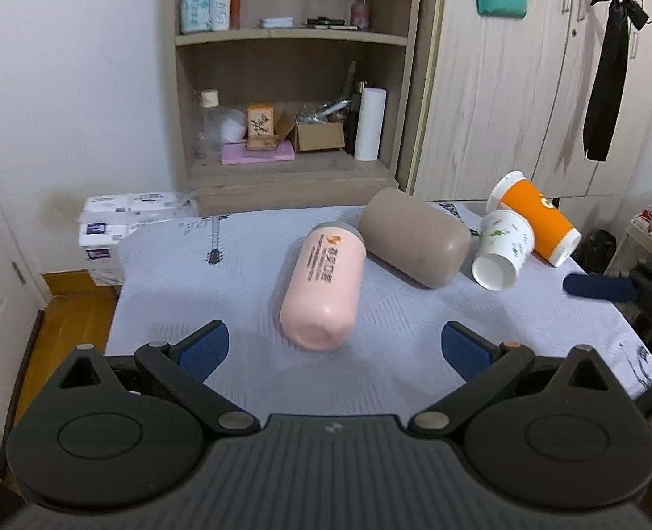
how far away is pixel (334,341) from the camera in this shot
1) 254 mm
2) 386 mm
1
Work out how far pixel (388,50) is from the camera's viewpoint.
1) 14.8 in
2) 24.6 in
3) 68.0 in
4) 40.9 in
2
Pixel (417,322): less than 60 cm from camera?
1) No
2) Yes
2
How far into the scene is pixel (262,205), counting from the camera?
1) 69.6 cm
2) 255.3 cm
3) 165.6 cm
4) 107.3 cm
1
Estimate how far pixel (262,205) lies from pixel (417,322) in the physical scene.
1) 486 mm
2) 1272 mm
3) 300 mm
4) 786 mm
1
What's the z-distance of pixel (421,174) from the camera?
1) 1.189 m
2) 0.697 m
2
